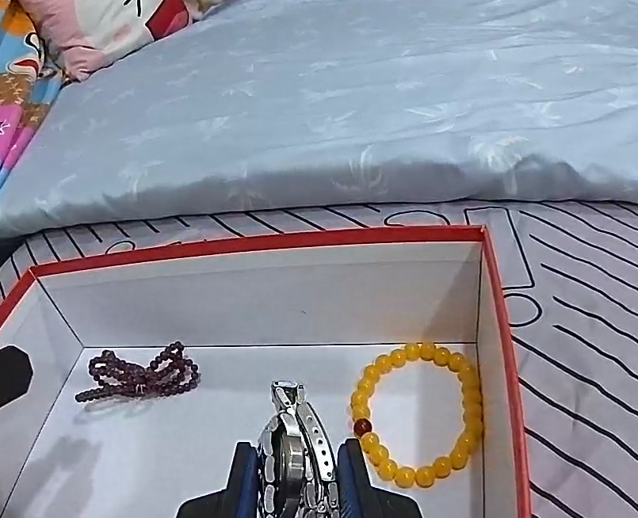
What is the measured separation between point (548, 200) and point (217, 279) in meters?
0.217

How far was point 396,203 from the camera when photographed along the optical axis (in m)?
0.324

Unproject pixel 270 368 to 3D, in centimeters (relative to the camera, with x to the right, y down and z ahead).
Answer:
(-2.3, 5.2, 23.1)

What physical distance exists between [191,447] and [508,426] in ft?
0.461

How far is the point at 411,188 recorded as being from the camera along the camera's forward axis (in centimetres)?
31.0

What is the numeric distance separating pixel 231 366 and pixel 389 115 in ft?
0.742

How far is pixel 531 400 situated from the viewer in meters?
0.190

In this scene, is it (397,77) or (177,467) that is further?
(397,77)

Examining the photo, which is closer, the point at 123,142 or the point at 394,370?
the point at 394,370

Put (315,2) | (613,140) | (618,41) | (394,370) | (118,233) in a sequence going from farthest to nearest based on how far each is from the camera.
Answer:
(315,2), (618,41), (118,233), (613,140), (394,370)

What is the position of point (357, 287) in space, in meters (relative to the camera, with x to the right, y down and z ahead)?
(0.016, 0.012, 0.211)

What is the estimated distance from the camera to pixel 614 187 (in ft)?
0.902

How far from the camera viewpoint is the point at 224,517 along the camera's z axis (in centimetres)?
8.2

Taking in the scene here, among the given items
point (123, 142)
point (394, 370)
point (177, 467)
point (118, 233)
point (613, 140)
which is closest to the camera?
point (177, 467)

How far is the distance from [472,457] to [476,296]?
67 mm

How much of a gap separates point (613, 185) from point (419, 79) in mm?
206

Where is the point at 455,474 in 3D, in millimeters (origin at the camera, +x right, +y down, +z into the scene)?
(53, 81, 170)

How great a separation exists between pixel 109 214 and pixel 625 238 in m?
0.368

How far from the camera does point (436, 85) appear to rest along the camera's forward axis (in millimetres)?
401

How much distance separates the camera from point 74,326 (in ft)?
0.844

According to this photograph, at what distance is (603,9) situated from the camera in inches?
25.58

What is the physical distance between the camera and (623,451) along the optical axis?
0.160 metres

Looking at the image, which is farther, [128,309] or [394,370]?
[128,309]
